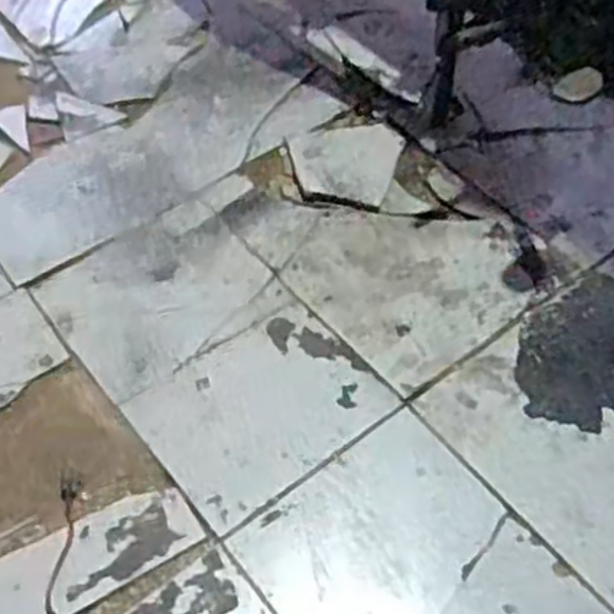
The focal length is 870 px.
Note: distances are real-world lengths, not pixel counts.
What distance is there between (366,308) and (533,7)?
365 mm

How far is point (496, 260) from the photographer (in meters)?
1.05

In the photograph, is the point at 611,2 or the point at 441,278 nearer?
the point at 611,2

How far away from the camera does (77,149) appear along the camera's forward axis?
1.13 m

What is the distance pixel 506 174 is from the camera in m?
1.14

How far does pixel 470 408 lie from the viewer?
0.94m

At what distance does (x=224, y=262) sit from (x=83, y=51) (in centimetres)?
44.0

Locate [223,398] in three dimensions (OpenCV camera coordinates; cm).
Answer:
(-9.1, 9.9, 93.8)

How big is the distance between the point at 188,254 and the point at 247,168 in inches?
6.17

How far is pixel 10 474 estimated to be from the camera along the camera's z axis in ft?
2.90

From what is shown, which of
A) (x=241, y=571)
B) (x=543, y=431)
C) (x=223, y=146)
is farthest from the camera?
(x=223, y=146)

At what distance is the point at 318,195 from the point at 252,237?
0.345ft

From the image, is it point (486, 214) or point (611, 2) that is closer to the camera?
point (611, 2)

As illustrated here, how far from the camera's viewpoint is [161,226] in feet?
3.52

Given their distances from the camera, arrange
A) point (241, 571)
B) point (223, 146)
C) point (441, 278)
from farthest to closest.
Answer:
point (223, 146)
point (441, 278)
point (241, 571)

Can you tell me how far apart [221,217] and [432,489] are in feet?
1.40

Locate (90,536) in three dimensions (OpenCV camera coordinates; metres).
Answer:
(-0.211, 0.224, 0.837)

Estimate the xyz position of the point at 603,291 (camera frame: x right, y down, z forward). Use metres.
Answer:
(0.342, -0.019, 1.026)

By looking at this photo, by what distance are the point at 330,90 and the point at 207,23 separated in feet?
0.74

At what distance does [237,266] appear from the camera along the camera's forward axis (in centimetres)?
103.5

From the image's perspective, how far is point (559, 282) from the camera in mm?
1030

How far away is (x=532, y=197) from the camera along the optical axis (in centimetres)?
111.3

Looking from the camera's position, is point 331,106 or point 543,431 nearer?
point 543,431
